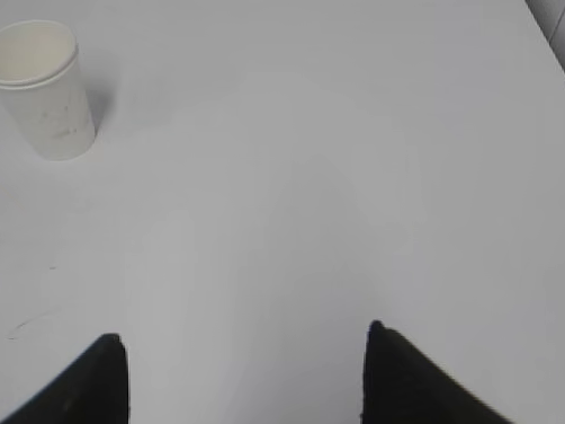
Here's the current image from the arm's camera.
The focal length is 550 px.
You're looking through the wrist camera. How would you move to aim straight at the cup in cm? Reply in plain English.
You point straight at the cup after moving 16.6 cm left and 2.6 cm up.
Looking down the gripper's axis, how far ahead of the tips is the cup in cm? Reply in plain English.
For the fingertips to be even with the cup, the arm must advance 37.4 cm.
